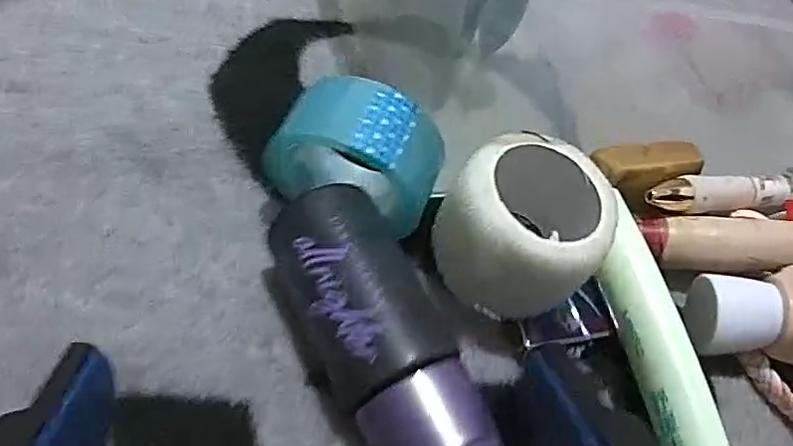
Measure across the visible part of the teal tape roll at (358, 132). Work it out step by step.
Real span ≈ 3.5 cm
Opposite edges: (283, 122), (436, 176)
Span in the image = √((436 - 283)² + (176 - 122)²) = 162 px
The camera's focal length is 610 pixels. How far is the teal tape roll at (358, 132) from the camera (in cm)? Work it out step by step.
Distance = focal length · real span / span in the image = 610 · 3.5 / 162 = 13.2 cm
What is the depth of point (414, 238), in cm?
14.8
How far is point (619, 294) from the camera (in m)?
0.128
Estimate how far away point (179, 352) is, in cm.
12.4
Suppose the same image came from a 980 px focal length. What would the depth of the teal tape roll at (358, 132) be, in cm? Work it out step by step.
Distance = focal length · real span / span in the image = 980 · 3.5 / 162 = 21.2 cm
